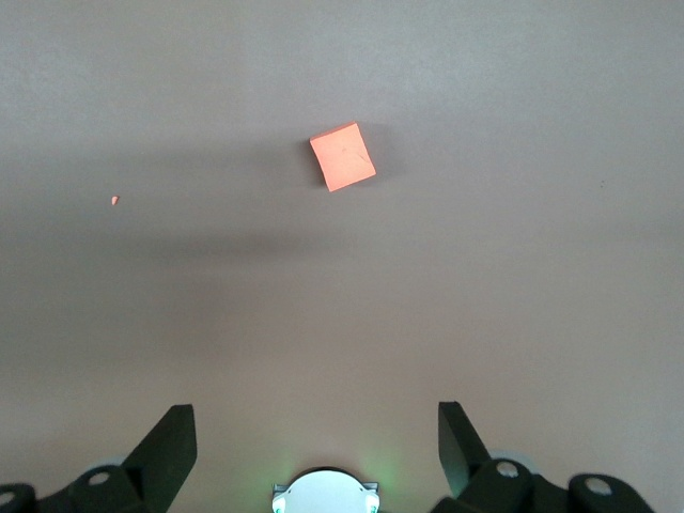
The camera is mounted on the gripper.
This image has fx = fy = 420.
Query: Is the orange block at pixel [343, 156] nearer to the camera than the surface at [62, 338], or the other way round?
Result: The orange block at pixel [343, 156].
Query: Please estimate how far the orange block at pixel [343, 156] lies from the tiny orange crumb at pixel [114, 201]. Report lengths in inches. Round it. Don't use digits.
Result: Twelve inches.
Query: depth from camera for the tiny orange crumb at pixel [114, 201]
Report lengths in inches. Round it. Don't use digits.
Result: Twenty-one inches.
